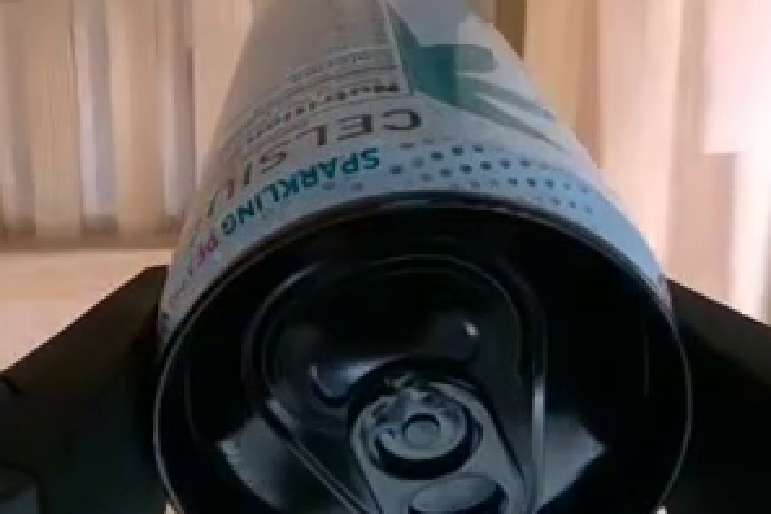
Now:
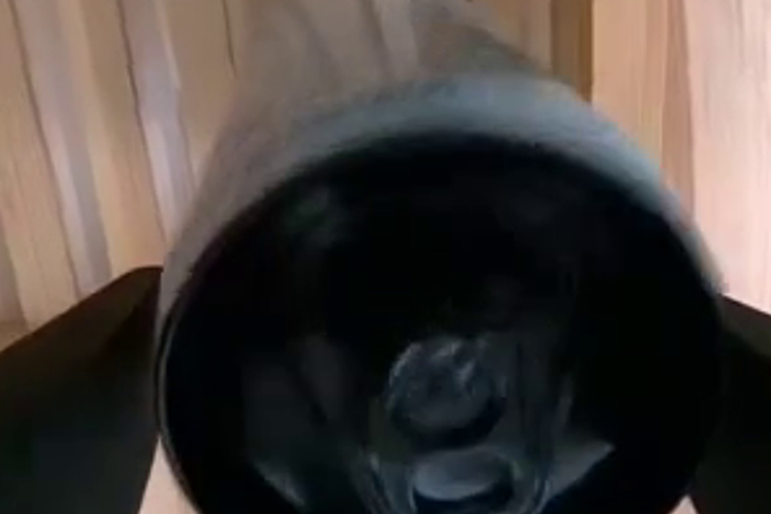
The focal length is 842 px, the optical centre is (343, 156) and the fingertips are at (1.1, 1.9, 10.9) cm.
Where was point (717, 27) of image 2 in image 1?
[625, 48]
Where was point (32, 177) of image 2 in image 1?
[61, 106]
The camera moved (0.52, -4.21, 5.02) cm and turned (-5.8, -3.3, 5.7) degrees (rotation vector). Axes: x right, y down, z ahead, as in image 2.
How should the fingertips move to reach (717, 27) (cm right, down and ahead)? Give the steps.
Match in image 1: (625, 48)
Lens distortion: small
Without the rotation = (625, 48) rotated by (5.8, 3.3, -5.7) degrees = (669, -75)
Parallax in y = -75 - 27 = -102 px
Pixels from centre = -75 - 156 = -231 px
Depth = (focal length * move down - pixels from centre * move ahead) / parallax = (842 * (-4.21) - (-231) * 5.02) / (-102) = (-3544.82 - (-1159.62)) / (-102) = -2385.2 / (-102) = 23.4 cm
Right of the camera = (x - centre x) * depth / focal length = (717 - 343) * 23.4 / 842 = 10.4 cm
Down from the camera = (y - centre y) * depth / focal length = (27 - 156) * 23.4 / 842 = -3.6 cm
Offset = (right, down, depth) - fingertips = (10.4, -3.6, 23.4) - (1.1, 1.9, 10.9) = (9.3, -5.5, 12.5) cm
Would the fingertips close on that exact spot? no
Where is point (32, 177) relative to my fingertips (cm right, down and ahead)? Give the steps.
Match in image 1: (61, 106)
Lens distortion: small
Without the rotation = (61, 106) rotated by (5.8, 3.3, -5.7) degrees = (104, 47)
Parallax in y = 47 - 177 = -130 px
Pixels from centre = 47 - 156 = -109 px
Depth = (focal length * move down - pixels from centre * move ahead) / parallax = (842 * (-4.21) - (-109) * 5.02) / (-130) = (-3544.82 - (-547.18)) / (-130) = -2997.64 / (-130) = 23.1 cm
Right of the camera = (x - centre x) * depth / focal length = (32 - 343) * 23.1 / 842 = -8.5 cm
Down from the camera = (y - centre y) * depth / focal length = (177 - 156) * 23.1 / 842 = 0.6 cm
Offset = (right, down, depth) - fingertips = (-8.5, 0.6, 23.1) - (1.1, 1.9, 10.9) = (-9.6, -1.3, 12.2) cm
Would the fingertips close on that exact spot? no
